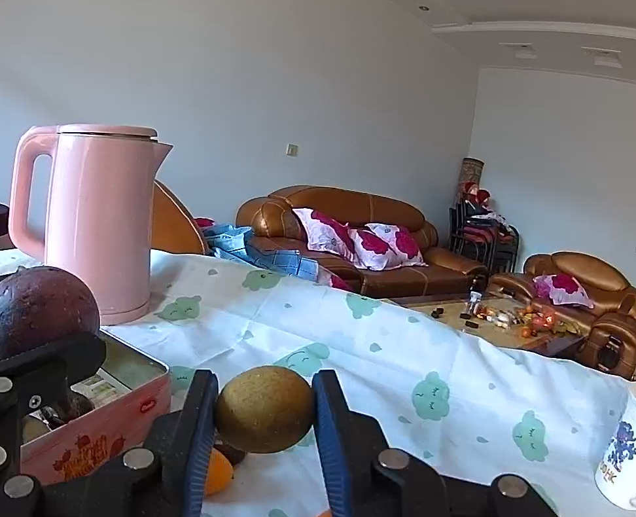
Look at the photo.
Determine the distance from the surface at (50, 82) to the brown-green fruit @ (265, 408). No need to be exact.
2.6 m
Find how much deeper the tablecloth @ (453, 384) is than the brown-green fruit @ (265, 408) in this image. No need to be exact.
0.3 m
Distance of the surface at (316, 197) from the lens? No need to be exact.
3.0 m
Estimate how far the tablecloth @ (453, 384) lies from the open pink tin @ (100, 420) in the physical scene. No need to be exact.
0.3 m
